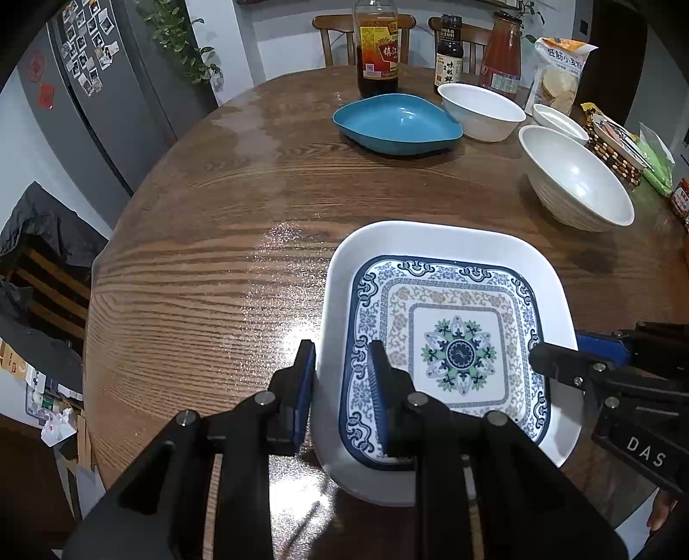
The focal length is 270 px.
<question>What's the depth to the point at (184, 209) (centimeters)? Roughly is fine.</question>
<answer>Roughly 23 centimeters.</answer>
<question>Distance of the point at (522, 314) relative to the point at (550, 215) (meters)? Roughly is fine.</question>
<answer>Roughly 0.14 meters.</answer>
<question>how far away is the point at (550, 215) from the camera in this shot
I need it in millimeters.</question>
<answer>The point at (550, 215) sits about 193 millimeters away.</answer>
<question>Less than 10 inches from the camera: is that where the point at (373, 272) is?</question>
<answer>Yes.</answer>
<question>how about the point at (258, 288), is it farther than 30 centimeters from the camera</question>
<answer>No.</answer>
